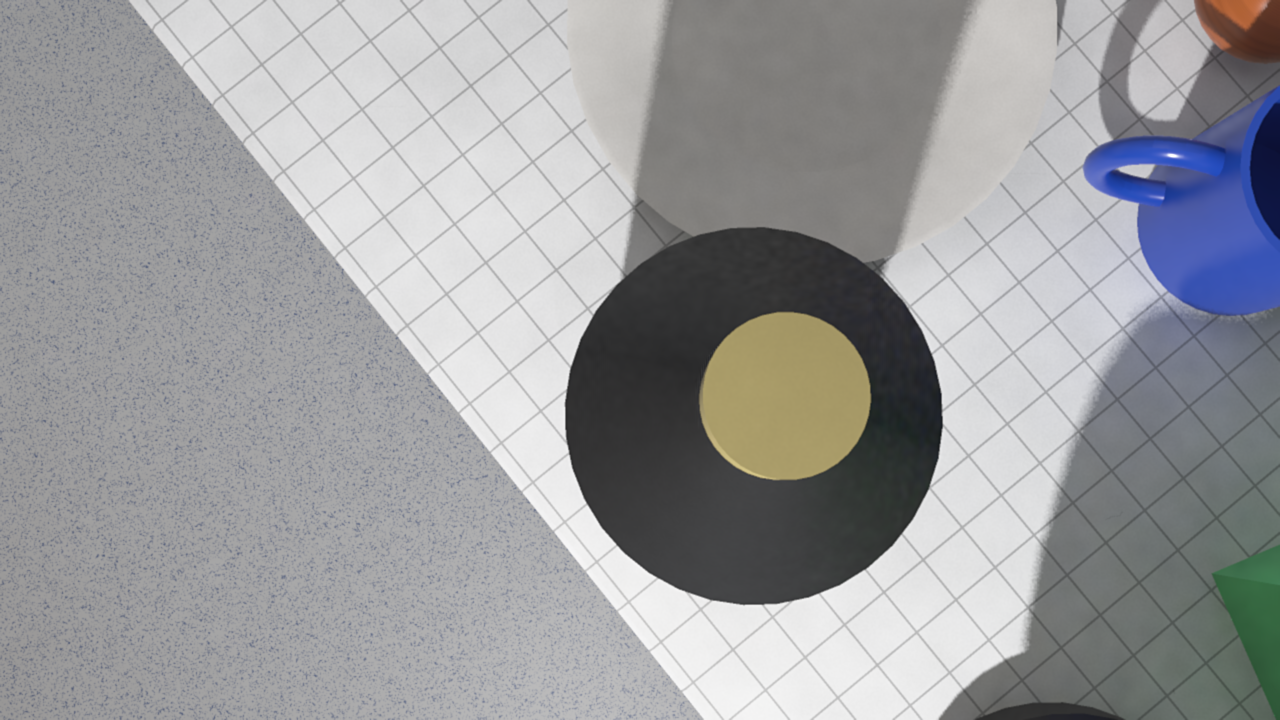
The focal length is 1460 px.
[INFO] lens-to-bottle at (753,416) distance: 0.261 m.
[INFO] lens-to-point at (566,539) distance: 0.569 m.
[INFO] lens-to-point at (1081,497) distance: 0.569 m.
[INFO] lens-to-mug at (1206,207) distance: 0.508 m.
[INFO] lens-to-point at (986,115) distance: 0.567 m.
